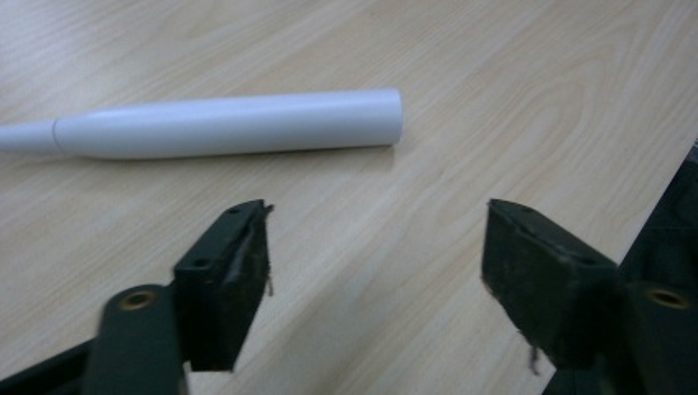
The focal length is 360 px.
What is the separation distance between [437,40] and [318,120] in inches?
4.29

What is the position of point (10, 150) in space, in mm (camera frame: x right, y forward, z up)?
(-148, 155, 21)

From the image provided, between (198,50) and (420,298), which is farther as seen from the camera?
(198,50)

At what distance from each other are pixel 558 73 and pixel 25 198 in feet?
0.915

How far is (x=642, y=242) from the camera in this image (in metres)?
0.156

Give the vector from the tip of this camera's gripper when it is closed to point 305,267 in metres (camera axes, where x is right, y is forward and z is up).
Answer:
(-0.027, 0.032, -0.021)

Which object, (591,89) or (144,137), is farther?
(591,89)

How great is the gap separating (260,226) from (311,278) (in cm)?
5.6

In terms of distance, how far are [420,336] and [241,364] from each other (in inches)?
2.61

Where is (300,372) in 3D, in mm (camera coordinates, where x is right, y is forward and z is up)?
(-17, 126, -62)

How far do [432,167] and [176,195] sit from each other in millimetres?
118

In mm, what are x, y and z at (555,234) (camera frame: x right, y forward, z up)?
(45, 78, -8)

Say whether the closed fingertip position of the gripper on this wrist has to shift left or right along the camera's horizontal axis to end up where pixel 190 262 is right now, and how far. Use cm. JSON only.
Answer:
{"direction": "left", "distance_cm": 4.0}

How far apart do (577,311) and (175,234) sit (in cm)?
14.2

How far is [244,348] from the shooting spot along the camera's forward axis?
0.129 meters

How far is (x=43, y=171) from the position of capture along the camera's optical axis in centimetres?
16.1

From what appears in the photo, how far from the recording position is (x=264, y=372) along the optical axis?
12.6 cm

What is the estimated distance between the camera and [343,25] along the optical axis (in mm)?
220

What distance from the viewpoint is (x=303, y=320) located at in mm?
135

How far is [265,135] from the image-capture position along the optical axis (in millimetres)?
158

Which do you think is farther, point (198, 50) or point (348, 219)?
point (198, 50)

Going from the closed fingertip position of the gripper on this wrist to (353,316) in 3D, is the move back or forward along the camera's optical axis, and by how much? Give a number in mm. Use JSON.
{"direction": "forward", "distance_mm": 23}

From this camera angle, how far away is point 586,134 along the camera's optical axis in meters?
0.186

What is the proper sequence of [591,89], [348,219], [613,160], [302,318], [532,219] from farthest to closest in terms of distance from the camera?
[591,89] > [613,160] > [348,219] > [302,318] > [532,219]

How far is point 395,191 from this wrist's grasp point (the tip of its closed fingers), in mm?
53

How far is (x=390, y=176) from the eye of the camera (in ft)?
0.550

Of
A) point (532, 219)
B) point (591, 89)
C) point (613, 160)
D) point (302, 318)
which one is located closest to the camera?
point (532, 219)
